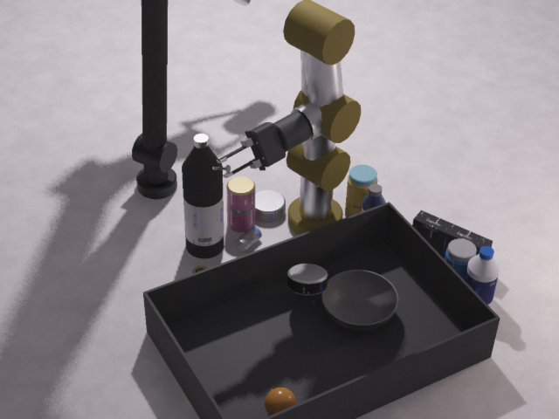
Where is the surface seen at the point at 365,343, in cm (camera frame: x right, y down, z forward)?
(18.0, 28.0, 220.4)

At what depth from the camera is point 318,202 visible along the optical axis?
239.8cm

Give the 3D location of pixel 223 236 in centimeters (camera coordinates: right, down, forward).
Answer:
(-12.8, 6.2, 238.9)

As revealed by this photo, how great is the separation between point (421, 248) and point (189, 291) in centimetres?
51.3

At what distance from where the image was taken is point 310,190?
2380 millimetres

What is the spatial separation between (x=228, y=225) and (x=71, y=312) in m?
0.425

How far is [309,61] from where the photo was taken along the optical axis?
2132 mm

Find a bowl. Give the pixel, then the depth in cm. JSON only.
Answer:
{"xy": [360, 299], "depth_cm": 229.1}

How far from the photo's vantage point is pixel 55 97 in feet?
9.331

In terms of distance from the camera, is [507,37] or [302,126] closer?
[302,126]

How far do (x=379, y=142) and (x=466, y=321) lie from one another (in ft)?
2.179

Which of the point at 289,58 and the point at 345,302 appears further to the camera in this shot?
the point at 289,58

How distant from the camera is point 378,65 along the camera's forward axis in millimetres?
2988

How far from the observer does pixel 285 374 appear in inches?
84.19

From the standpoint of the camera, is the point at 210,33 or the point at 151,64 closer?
the point at 151,64

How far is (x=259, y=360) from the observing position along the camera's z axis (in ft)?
7.102

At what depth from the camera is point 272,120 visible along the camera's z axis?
109.71 inches

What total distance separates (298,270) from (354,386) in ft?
1.119
